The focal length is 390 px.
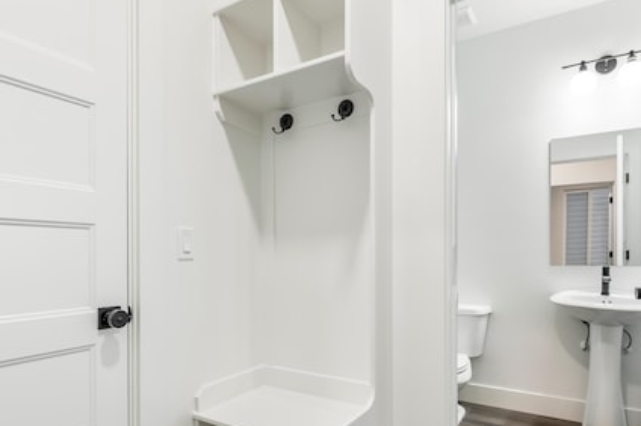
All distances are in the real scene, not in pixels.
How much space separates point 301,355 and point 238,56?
1283 millimetres

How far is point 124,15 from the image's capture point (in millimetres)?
1344

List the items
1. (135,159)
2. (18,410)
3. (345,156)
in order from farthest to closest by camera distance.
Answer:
(345,156) > (135,159) > (18,410)

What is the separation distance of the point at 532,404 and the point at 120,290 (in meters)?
2.69

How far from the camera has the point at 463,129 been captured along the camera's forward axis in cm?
296

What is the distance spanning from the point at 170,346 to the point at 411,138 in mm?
1146

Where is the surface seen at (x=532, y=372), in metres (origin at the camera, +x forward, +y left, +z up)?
(2.58, -1.47, -1.11)

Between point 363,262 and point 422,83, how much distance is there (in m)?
0.70

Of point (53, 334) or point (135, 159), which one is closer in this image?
point (53, 334)

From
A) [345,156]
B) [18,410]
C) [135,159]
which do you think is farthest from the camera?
[345,156]

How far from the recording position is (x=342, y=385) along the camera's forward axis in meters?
1.50

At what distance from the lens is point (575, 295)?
2.41 meters

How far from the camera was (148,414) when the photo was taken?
4.23 ft

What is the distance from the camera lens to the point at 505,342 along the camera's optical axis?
106 inches

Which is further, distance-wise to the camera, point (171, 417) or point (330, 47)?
point (330, 47)

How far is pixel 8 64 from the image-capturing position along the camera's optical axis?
1.09 metres

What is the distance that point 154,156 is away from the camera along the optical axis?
136 centimetres

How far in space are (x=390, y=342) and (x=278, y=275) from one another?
1.85 feet

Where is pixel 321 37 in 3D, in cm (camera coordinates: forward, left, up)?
(172, -1, 75)

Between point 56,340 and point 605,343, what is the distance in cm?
268

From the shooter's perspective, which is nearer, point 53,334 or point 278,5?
point 53,334

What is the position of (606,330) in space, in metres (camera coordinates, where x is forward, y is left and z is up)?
(2.19, -1.69, -0.69)

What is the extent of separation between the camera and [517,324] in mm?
2651
